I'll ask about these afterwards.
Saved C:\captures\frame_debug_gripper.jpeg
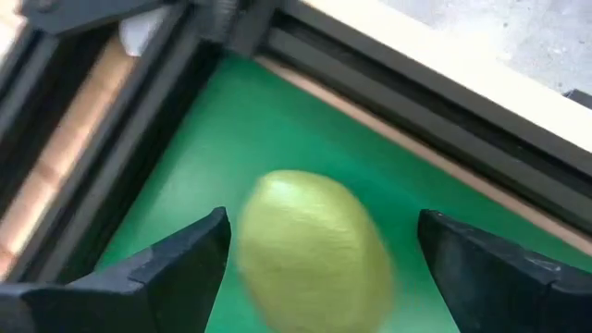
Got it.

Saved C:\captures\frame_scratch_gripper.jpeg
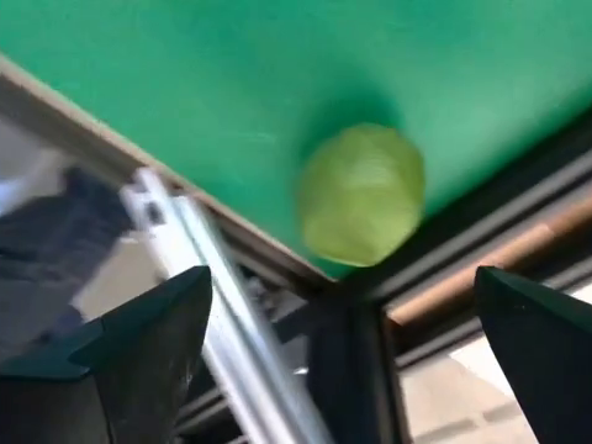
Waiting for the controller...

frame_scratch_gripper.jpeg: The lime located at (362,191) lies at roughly 12.5 cm from the camera.
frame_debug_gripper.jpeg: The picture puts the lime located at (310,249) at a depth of 8.7 cm.
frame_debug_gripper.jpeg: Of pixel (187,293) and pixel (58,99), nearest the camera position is pixel (187,293).
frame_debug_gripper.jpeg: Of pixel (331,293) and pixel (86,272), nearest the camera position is pixel (331,293).
